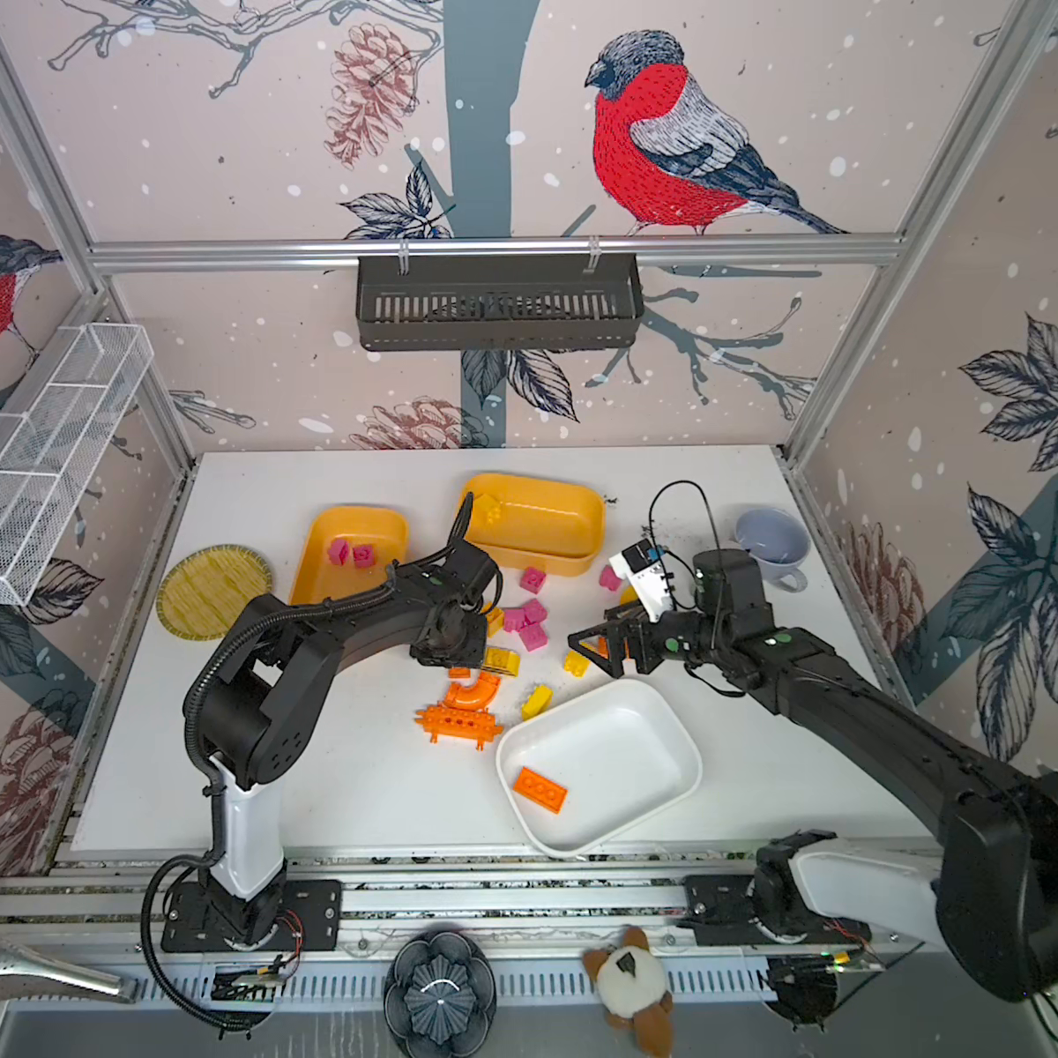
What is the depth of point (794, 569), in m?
0.995
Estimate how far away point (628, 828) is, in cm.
75.7
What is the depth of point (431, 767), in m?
0.878
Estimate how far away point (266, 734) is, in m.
0.498
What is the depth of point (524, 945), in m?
0.729
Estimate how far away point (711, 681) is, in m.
0.738
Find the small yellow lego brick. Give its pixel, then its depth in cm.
(538, 702), 89.2 cm
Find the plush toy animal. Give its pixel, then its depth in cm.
(629, 978), 67.6 cm
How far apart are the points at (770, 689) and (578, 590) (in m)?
0.450
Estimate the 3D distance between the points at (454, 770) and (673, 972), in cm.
33.3
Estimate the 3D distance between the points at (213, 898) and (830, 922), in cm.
68.2
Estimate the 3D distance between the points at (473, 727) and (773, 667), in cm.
42.0
